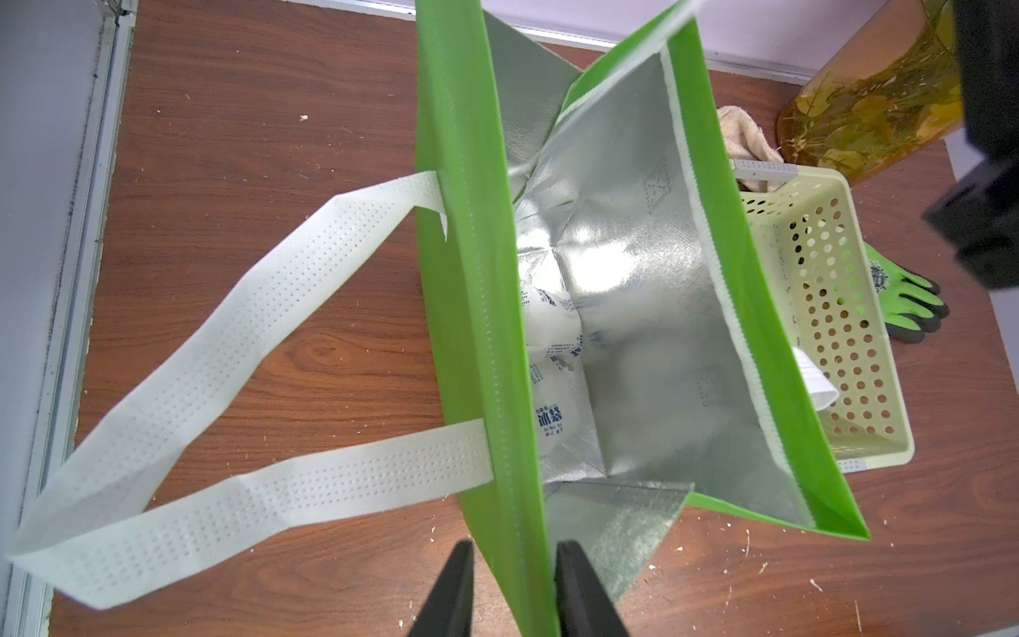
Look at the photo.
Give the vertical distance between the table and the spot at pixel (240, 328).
It's 0.249 m up.
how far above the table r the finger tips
The tips are 0.261 m up.
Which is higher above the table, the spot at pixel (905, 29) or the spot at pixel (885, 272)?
The spot at pixel (905, 29) is higher.
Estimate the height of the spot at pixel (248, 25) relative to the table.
Its height is 0.000 m.
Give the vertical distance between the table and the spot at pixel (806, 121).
It's 0.039 m up.
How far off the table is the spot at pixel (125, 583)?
Its height is 0.253 m.
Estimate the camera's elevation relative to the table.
The camera is at 0.363 m.
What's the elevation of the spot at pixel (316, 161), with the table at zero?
Its height is 0.000 m.
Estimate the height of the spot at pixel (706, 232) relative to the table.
Its height is 0.225 m.
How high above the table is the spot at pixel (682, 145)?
Its height is 0.229 m.
